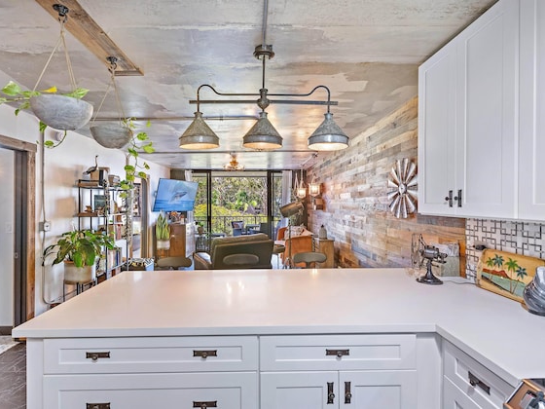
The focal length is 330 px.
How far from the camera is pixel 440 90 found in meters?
1.95

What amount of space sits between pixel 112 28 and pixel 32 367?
1698 mm

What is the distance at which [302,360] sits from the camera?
143cm

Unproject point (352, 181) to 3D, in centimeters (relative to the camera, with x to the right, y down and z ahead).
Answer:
(113, -32, 477)

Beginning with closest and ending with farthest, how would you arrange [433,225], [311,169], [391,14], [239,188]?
1. [391,14]
2. [433,225]
3. [311,169]
4. [239,188]

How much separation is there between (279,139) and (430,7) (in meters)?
0.98

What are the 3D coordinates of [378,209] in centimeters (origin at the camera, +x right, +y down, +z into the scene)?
(119, 6, 381)

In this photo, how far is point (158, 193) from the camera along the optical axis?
26.1 feet

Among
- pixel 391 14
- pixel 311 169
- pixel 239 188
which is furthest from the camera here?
pixel 239 188

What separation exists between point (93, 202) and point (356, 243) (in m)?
3.80

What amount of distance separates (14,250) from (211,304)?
3.04 m

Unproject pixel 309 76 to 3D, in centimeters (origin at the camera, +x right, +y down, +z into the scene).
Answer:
(28, -96, 252)

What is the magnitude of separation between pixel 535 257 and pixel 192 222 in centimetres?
795

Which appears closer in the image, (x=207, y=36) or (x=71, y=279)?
(x=207, y=36)

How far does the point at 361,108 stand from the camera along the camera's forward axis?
11.1ft

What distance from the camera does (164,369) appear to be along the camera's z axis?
1.39 metres

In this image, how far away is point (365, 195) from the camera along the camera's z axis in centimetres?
424

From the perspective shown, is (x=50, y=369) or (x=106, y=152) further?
(x=106, y=152)

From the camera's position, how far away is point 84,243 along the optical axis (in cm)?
371

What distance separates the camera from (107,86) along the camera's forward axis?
8.68 ft

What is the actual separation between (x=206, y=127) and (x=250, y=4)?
0.70 m

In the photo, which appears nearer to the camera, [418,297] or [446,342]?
[446,342]

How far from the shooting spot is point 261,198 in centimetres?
1059
